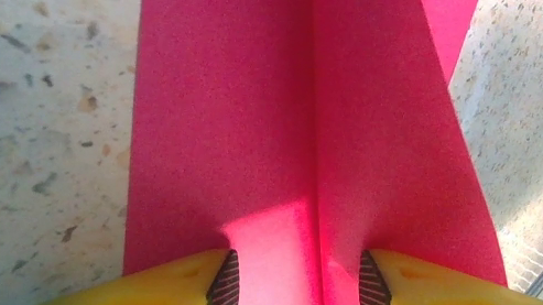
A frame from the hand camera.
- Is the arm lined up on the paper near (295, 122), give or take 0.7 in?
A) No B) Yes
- A
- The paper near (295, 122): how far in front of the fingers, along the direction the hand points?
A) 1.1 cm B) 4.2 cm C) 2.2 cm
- A
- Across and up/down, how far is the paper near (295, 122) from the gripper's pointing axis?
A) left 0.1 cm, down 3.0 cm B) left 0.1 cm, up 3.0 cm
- B
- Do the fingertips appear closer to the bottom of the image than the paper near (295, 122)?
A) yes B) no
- A
